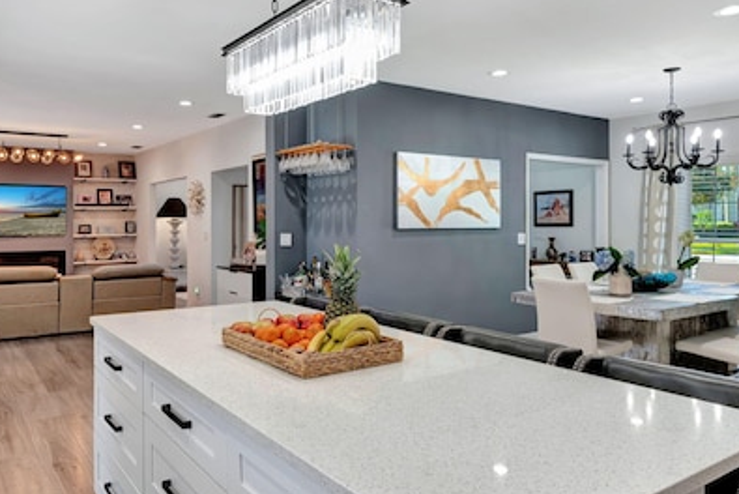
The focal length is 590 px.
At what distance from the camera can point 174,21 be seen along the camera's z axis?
3.31 metres

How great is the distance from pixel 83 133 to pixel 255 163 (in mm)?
2799

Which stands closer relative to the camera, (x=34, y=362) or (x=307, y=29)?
(x=307, y=29)

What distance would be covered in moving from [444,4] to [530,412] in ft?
8.03

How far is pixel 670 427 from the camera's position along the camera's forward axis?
1364 mm

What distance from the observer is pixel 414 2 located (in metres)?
3.17

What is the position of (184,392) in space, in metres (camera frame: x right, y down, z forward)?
(-0.53, 0.41, 1.65)

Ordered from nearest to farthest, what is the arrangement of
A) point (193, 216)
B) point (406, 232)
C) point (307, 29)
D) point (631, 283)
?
point (307, 29) < point (631, 283) < point (406, 232) < point (193, 216)

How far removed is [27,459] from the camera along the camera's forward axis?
10.1 feet

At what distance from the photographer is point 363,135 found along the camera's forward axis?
16.1 ft

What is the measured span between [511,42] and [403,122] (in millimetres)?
1382

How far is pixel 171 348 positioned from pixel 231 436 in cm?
70

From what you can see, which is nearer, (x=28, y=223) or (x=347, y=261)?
(x=347, y=261)

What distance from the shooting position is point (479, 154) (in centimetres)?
578

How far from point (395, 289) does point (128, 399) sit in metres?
3.23

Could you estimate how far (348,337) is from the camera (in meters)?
1.81

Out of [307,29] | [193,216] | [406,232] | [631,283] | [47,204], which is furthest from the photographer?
[47,204]

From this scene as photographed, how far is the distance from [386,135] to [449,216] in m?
1.00

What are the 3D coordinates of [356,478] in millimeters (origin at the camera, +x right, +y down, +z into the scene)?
(-27, 391, 1024)

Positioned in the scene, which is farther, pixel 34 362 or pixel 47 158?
pixel 47 158

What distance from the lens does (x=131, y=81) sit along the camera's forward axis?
470 centimetres

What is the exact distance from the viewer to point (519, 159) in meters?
6.16

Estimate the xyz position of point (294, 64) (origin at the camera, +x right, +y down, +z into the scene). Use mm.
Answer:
(-273, -654, 2083)
